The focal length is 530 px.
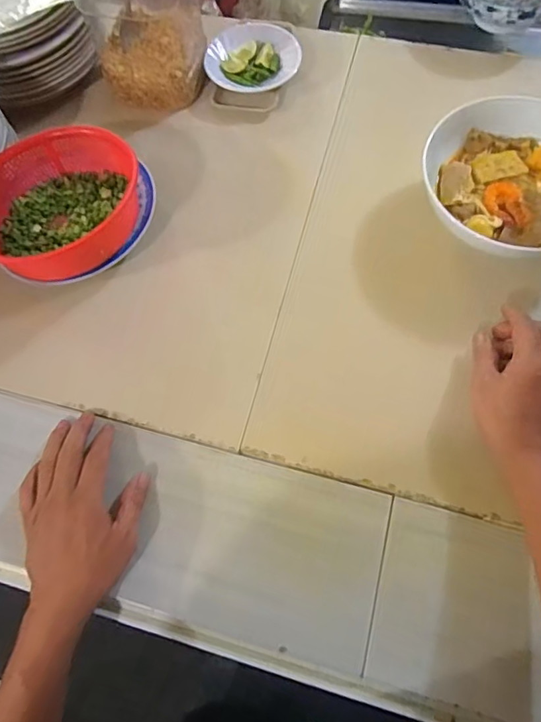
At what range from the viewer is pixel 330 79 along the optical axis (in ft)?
2.21

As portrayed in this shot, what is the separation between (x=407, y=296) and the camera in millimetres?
567

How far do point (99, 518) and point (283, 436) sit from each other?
181 millimetres

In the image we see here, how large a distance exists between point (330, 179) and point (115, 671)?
737 millimetres

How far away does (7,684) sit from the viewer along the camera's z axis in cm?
41.8

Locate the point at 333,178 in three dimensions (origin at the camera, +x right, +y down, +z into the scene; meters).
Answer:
(0.077, -0.222, 0.626)

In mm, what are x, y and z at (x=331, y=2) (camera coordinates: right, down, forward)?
(124, -728, 1025)

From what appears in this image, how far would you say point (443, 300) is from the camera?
558mm

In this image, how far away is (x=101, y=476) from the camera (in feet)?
1.61

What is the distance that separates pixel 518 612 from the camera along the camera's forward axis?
1.497ft

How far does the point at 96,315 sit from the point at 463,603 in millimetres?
452

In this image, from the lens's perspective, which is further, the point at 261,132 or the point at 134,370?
the point at 261,132

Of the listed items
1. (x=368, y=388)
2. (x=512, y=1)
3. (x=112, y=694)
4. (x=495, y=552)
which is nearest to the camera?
(x=495, y=552)

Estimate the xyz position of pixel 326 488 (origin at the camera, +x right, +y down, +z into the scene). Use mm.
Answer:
(52, 117, 502)

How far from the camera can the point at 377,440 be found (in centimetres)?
51.9

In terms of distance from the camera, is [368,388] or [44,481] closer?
[44,481]

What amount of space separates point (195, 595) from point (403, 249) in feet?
1.29

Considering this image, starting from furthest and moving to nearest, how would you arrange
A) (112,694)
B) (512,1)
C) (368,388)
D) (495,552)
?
(112,694)
(512,1)
(368,388)
(495,552)

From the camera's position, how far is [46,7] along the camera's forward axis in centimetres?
61.4

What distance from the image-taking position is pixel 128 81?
647 millimetres

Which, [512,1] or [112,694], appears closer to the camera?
[512,1]

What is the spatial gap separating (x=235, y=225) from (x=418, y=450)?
0.33 meters

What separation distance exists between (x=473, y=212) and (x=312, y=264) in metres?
0.18
